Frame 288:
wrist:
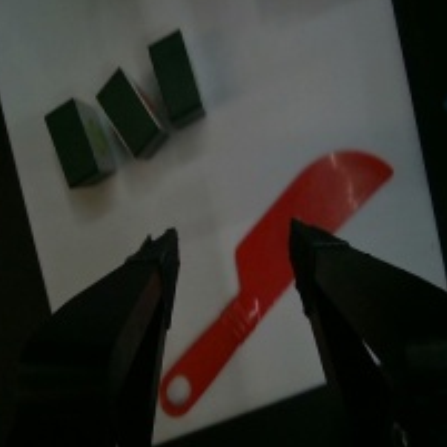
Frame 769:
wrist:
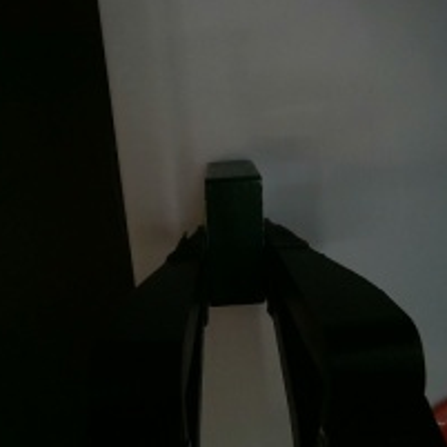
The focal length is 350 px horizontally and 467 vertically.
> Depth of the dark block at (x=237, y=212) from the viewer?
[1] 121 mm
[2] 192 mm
1
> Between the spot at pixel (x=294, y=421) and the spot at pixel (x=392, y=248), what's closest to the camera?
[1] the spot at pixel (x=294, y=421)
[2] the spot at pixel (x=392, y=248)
1
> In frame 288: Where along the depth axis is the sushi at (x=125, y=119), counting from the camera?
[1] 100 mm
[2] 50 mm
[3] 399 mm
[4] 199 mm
4
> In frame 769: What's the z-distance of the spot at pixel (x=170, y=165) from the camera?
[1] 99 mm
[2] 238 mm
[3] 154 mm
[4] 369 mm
3
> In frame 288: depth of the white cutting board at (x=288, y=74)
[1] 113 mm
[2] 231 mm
2
